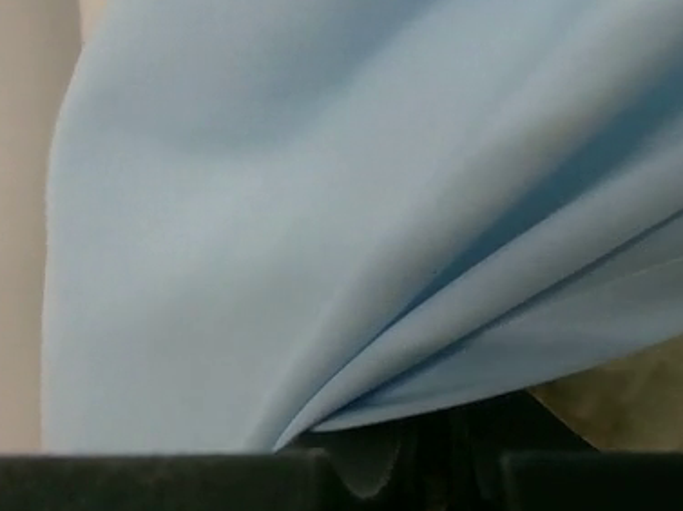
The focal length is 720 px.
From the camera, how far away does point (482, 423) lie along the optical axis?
87 millimetres

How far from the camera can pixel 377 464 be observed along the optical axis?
75 millimetres

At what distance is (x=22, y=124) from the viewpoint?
748 millimetres

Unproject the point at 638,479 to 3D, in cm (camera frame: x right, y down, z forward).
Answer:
(1.4, 1.1, 3.3)

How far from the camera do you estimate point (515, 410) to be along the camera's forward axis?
91mm

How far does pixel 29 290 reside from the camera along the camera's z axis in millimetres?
742

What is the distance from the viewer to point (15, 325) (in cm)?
73.3

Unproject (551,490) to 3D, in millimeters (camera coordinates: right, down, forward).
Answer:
(10, 12, 34)

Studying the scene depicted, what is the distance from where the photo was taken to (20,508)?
36 mm

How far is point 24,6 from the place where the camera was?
29.72 inches

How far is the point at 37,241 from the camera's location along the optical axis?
2.456 feet
